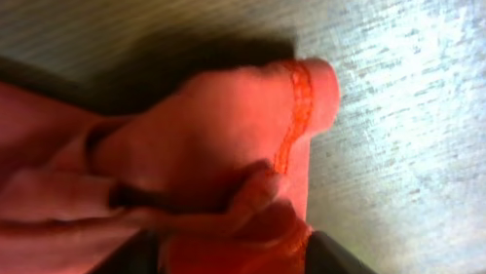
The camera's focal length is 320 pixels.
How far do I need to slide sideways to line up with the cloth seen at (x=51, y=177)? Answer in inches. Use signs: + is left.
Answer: +1.8
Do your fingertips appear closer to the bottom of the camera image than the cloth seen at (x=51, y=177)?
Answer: yes
